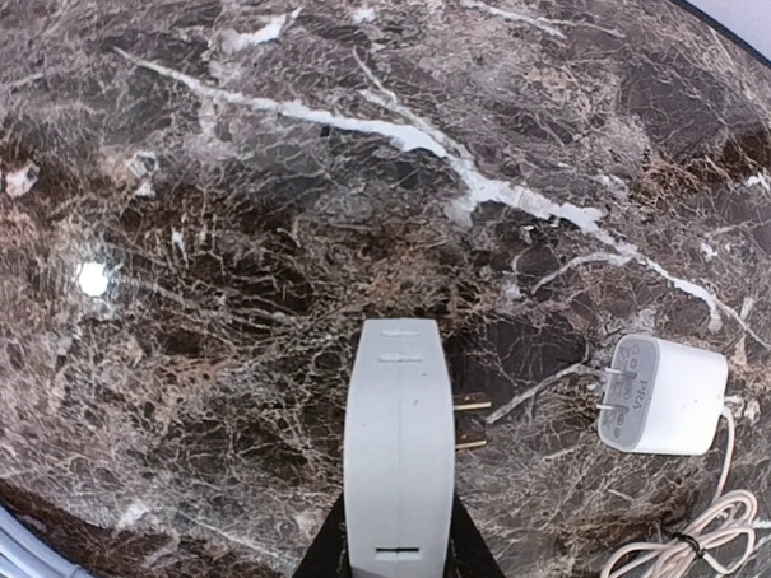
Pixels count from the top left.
Q1. Give the sideways direction in the photo in which the small white cube charger must be moved to align with the gripper.
A1. Left.

Q2. To get to the flat pale-grey plastic plug in this view, which way must the small white cube charger slide, left or right?
A2. Left.

Q3. For the flat pale-grey plastic plug to reach the small white cube charger, which depth direction relative to the camera is needed: farther or closer?
A3. Farther.

